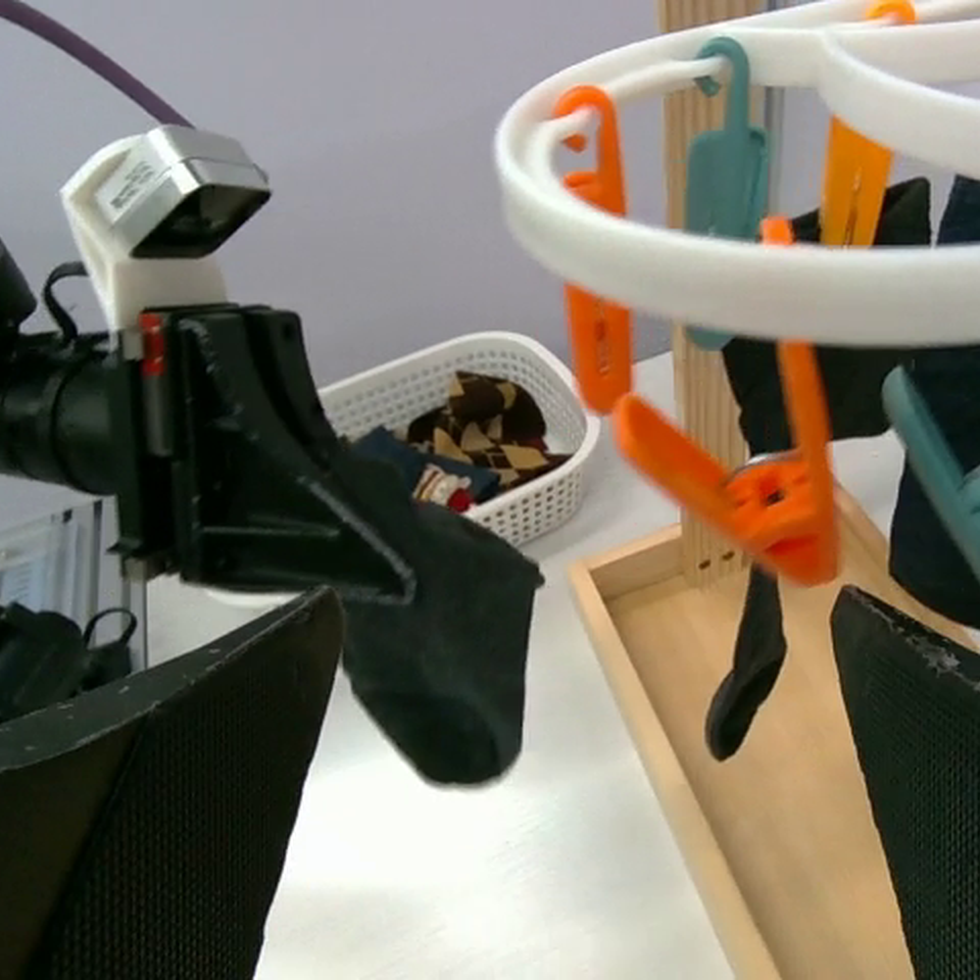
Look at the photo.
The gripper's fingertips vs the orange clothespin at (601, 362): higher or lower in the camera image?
Lower.
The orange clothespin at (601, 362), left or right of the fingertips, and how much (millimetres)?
Right by 3mm.
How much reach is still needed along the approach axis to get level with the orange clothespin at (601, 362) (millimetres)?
70mm.
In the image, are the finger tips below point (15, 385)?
Yes.
